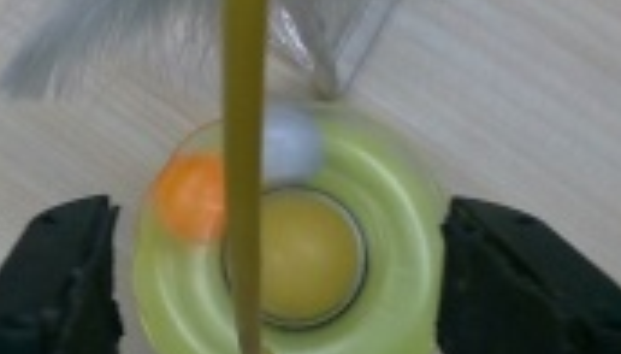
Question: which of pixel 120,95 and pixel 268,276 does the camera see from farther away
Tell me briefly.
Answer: It would be pixel 120,95.

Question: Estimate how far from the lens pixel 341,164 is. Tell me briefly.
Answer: It's 20.9 centimetres away.

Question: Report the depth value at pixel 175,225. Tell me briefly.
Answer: I'd estimate 20.4 centimetres.

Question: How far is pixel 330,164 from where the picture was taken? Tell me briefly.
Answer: I'd say 20.9 centimetres.

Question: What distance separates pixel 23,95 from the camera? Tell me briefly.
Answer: Roughly 24.8 centimetres.

